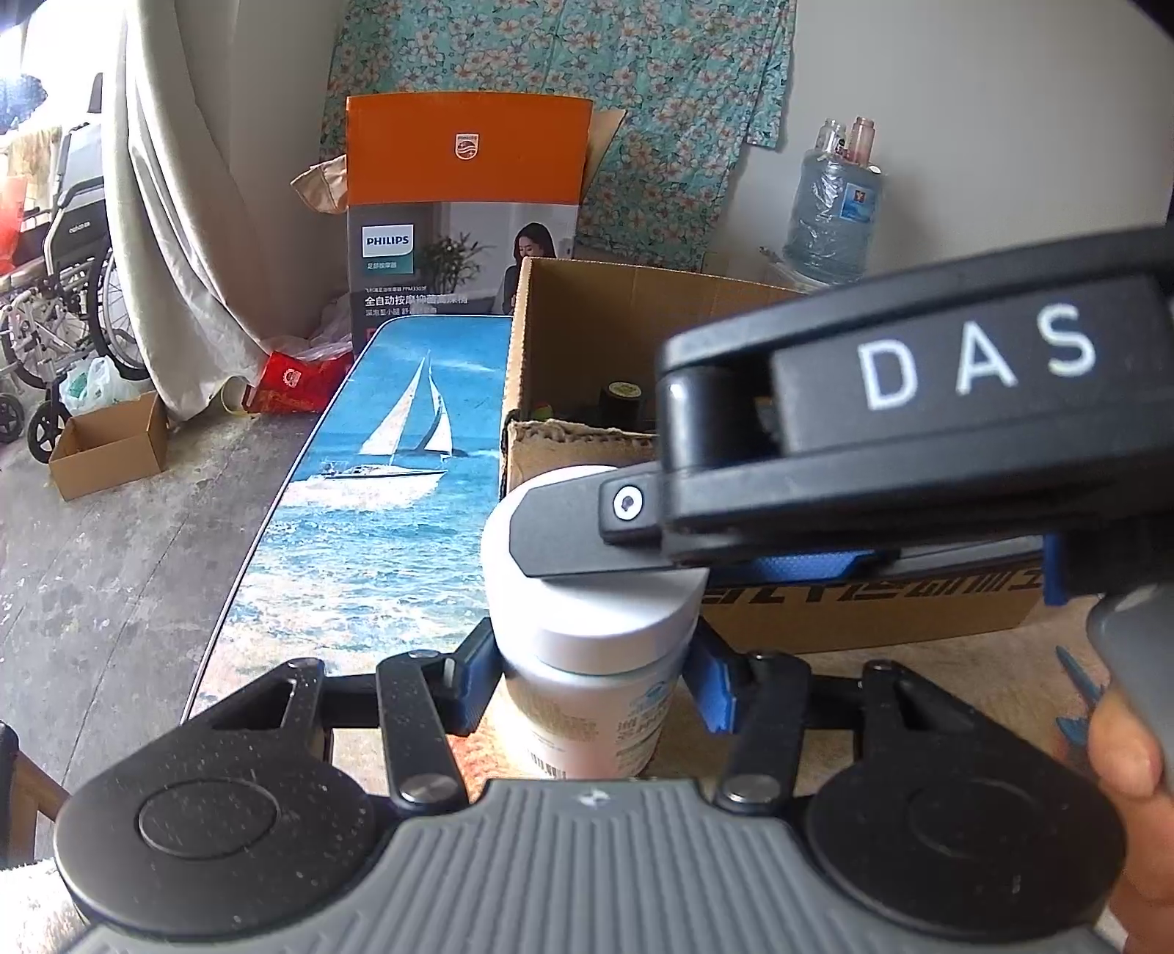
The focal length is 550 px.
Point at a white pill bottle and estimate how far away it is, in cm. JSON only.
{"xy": [593, 650], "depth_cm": 10.4}
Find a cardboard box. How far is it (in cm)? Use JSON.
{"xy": [588, 323], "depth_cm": 35.7}
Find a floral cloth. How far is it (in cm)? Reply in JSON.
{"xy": [695, 71], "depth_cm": 125.9}
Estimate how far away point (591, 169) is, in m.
0.93
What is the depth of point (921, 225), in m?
1.54
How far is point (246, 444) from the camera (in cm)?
112.0
